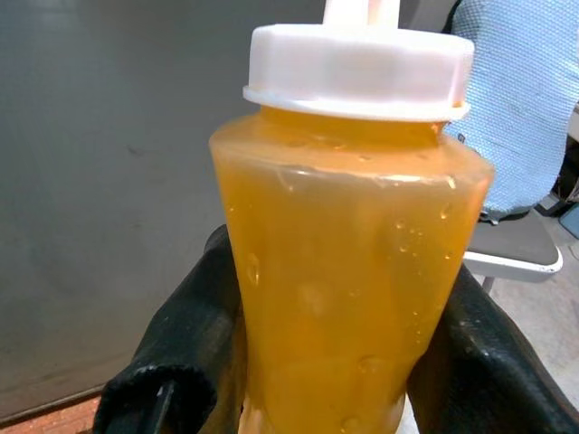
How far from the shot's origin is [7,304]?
30.9cm

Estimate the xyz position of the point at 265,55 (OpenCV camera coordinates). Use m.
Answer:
(-0.004, -0.025, 0.059)

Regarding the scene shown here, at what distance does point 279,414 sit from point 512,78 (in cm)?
71.1

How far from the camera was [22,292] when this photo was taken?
305mm

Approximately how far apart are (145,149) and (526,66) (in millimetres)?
645

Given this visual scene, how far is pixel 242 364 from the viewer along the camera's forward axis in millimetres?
66

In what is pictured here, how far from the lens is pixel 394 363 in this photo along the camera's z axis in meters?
0.063

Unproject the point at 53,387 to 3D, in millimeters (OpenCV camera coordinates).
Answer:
(-296, 220, 459)

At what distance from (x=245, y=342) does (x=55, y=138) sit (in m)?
0.212

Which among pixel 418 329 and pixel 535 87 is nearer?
pixel 418 329

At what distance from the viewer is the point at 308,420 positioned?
0.072 m

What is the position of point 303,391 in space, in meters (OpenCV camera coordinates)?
(0.003, 0.033, 0.067)

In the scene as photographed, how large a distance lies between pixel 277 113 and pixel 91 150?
0.706ft

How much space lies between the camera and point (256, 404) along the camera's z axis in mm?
73

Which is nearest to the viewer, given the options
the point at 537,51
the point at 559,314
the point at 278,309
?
the point at 278,309

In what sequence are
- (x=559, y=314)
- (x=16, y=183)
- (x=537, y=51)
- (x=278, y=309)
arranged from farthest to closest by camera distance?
1. (x=559, y=314)
2. (x=537, y=51)
3. (x=16, y=183)
4. (x=278, y=309)

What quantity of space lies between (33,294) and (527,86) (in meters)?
0.755

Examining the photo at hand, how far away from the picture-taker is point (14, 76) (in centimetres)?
18.4

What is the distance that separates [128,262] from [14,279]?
0.280 feet

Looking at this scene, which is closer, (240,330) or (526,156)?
(240,330)

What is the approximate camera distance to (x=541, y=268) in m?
0.617

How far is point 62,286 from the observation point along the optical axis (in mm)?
321

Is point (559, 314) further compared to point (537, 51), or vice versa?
point (559, 314)
